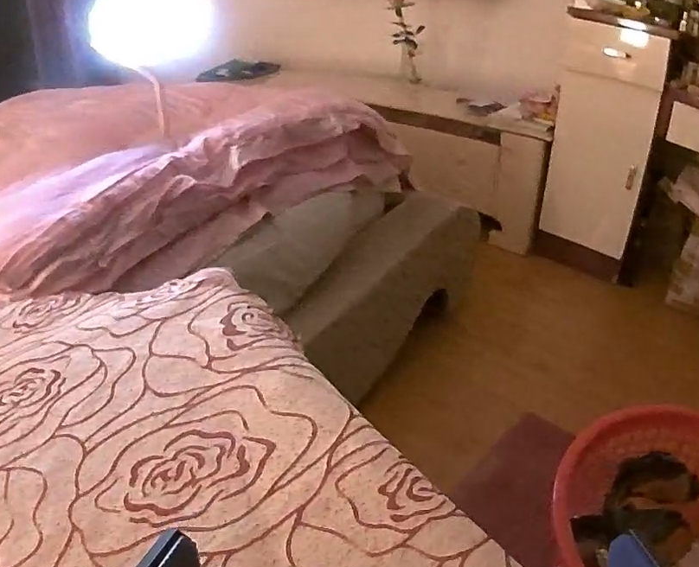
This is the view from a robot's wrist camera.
Q: Kindly provide the distance between the dark red rug at pixel x=511, y=474 and the surface at x=496, y=47.
A. 1.71 m B. 0.80 m
A: A.
Q: dist the surface at x=666, y=498 to the rose-patterned bedspread at pixel x=226, y=468?
A. 0.30 m B. 0.20 m C. 0.45 m
A: A.
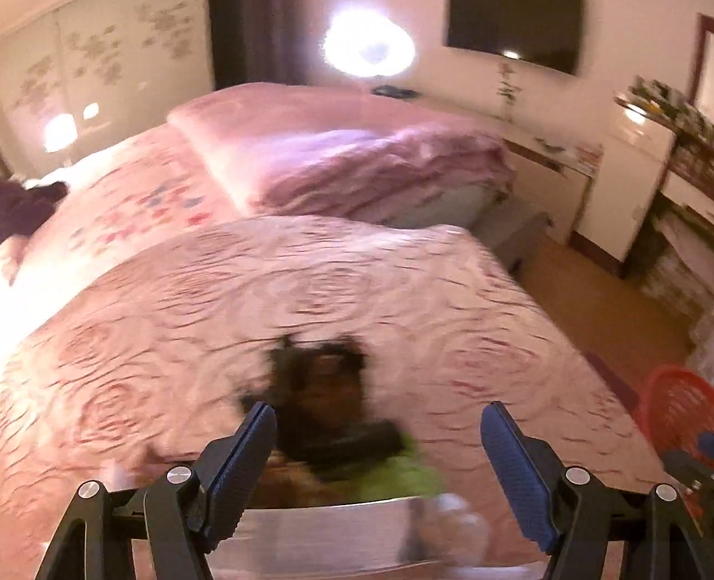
Q: Kindly provide the distance between the surface at x=337, y=146 and the rose bedspread at pixel x=321, y=297.
A. 0.32 m B. 0.19 m C. 0.51 m D. 0.84 m
A: C.
Q: dist the surface at x=109, y=405 to the surface at x=352, y=372?
A. 0.31 m B. 0.14 m C. 0.09 m D. 0.21 m
A: D.
